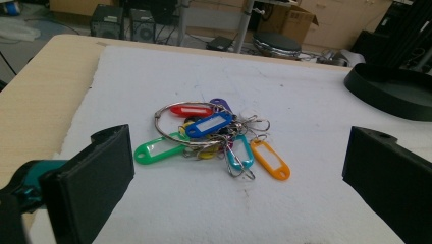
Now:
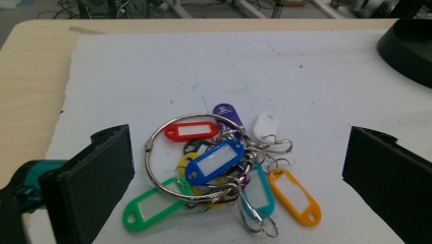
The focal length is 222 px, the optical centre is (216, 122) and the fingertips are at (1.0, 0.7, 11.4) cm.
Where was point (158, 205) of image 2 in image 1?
[162, 148]
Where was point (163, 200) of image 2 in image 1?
[167, 146]
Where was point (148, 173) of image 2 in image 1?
[156, 129]
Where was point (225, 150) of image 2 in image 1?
[217, 118]
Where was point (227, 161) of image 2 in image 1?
[218, 123]
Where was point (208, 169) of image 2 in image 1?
[203, 128]
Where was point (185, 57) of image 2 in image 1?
[189, 68]
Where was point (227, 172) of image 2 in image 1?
[218, 133]
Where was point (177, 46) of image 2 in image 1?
[183, 60]
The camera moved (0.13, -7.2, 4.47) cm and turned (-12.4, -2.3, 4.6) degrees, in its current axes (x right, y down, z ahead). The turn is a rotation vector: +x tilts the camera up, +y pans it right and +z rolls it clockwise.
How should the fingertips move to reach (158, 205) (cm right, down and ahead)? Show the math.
Match in image 1: (162, 148)
Lens distortion: small
With the camera's turn undone = (162, 148) rotated by (12.4, 2.3, -4.6) degrees = (172, 104)
Shift in y = 104 - 205 = -101 px
Pixels from centre = 104 - 122 = -18 px
Depth = (focal length · move down - pixels from centre · move ahead) / shift = (222 · (-7.2) - (-18) · 4.47) / (-101) = (-1598.4 - (-80.46)) / (-101) = -1517.94 / (-101) = 15.0 cm
Right of the camera = (x - centre x) · depth / focal length = (158 - 216) · 15.0 / 222 = -3.9 cm
Down from the camera = (y - centre y) · depth / focal length = (205 - 122) · 15.0 / 222 = 5.6 cm
From the fingertips = (right, down, depth) - fingertips = (-3.9, 5.6, 15.0) - (1.0, 0.7, 11.4) = (-4.9, 4.9, 3.6) cm
Would closing now pinch that exact spot? no
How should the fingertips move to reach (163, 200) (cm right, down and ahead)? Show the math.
Match in image 1: (167, 146)
Lens distortion: small
With the camera's turn undone = (167, 146) rotated by (12.4, 2.3, -4.6) degrees = (176, 101)
Shift in y = 101 - 200 = -99 px
Pixels from centre = 101 - 122 = -21 px
Depth = (focal length · move down - pixels from centre · move ahead) / shift = (222 · (-7.2) - (-21) · 4.47) / (-99) = (-1598.4 - (-93.87)) / (-99) = -1504.53 / (-99) = 15.2 cm
Right of the camera = (x - centre x) · depth / focal length = (163 - 216) · 15.2 / 222 = -3.6 cm
Down from the camera = (y - centre y) · depth / focal length = (200 - 122) · 15.2 / 222 = 5.3 cm
From the fingertips = (right, down, depth) - fingertips = (-3.6, 5.3, 15.2) - (1.0, 0.7, 11.4) = (-4.6, 4.6, 3.8) cm
Would closing now pinch that exact spot? no
